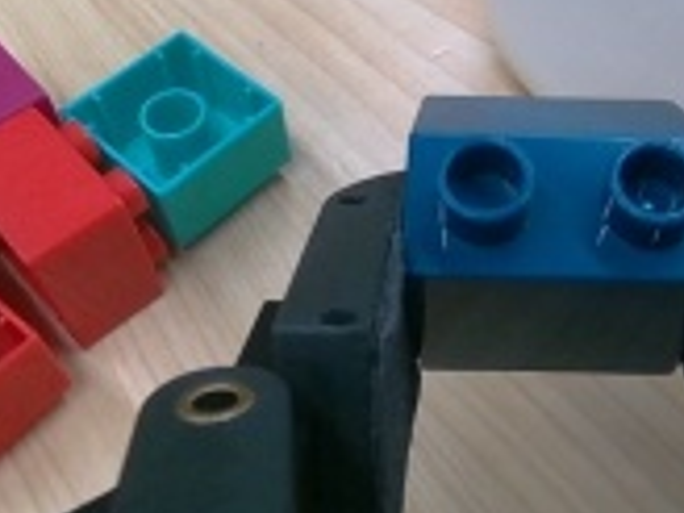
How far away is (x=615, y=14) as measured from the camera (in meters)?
0.152

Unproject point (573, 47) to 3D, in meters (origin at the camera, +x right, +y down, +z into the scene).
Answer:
(0.045, -0.041, 0.171)

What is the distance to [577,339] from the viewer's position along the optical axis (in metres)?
0.093

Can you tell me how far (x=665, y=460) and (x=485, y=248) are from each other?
0.094 meters

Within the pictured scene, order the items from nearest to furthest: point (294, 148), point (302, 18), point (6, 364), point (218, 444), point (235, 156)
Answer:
point (218, 444) < point (6, 364) < point (235, 156) < point (294, 148) < point (302, 18)

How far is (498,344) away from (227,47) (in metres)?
0.151

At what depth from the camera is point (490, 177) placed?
0.090 meters

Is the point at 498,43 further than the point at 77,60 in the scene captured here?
No

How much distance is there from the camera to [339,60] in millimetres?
221

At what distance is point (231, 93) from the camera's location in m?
0.195

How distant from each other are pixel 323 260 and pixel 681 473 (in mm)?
105

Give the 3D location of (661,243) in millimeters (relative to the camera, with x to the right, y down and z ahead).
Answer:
(31, -1, 84)

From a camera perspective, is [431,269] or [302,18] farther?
[302,18]

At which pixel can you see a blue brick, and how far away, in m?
(556, 189), 0.088 m

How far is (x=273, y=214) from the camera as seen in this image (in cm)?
19.8

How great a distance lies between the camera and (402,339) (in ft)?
0.288

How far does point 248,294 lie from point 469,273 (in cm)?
10.5

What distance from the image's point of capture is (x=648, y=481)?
16.0 cm
